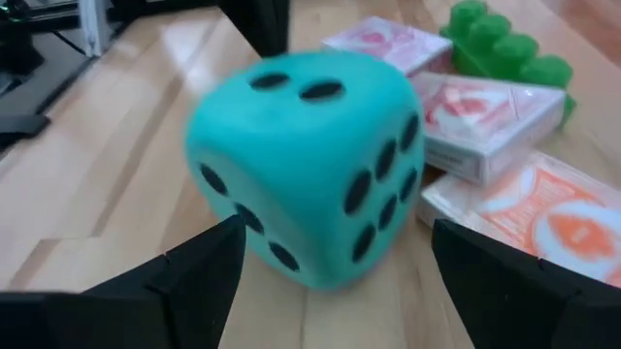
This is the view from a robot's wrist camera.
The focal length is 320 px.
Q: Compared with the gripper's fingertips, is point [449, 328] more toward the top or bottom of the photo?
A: Point [449, 328] is nearer the bottom of the photo than the gripper's fingertips.
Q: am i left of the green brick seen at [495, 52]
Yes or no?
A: Yes
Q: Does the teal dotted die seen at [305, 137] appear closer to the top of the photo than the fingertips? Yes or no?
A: Yes.
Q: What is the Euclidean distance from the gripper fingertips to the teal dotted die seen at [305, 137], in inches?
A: 1.3 inches.
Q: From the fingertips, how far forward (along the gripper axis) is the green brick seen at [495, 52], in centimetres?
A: About 12.9 centimetres along the axis.
